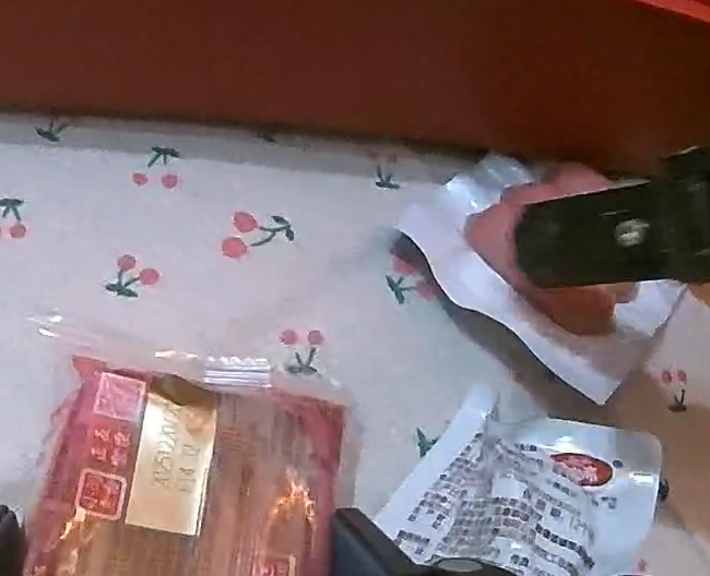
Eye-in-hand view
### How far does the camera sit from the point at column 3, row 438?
Close to 162mm.

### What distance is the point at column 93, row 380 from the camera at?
The point at column 93, row 380 sits about 142mm away.

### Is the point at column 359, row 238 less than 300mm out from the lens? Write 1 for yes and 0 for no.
1

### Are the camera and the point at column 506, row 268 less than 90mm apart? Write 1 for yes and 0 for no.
0

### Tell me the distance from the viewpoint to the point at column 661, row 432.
Approximately 216mm.

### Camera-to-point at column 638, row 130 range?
It's roughly 227mm from the lens.

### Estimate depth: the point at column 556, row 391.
211mm from the camera.

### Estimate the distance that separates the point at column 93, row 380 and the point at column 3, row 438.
approx 37mm

